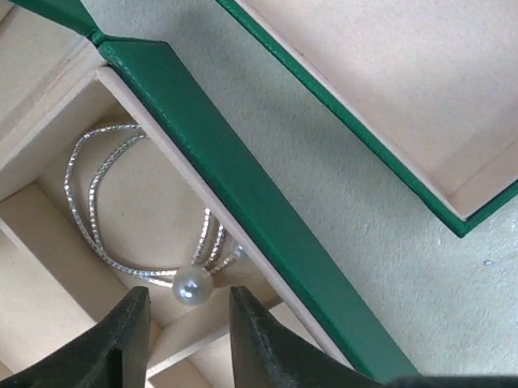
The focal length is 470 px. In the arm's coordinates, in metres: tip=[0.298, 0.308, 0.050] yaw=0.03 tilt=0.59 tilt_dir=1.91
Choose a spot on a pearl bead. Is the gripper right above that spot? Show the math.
Pearl bead: pixel (194, 286)
Where the gripper would land: (205, 263)
Gap right in the picture ≈ -0.003 m
Gap up in the picture ≈ -0.007 m
Picture right, in the arm's axes = (cos(yaw), sin(yaw)) = (cos(0.03), sin(0.03)) = (1.000, 0.030)
Picture up, in the arm's axes = (-sin(yaw), cos(yaw)) = (-0.030, 1.000)
Move = gap right * picture right + gap up * picture up = -0.003 * (1.000, 0.030) + (-0.007) * (-0.030, 1.000) = (-0.003, -0.007) m
Target = tip + move = (0.298, 0.308) + (-0.003, -0.007) = (0.295, 0.301) m
Distance to move = sqrt((-0.003)^2 + (-0.007)^2) = 0.008 m
Lined up (within 0.02 m)? 0.008 < 0.02, so yes
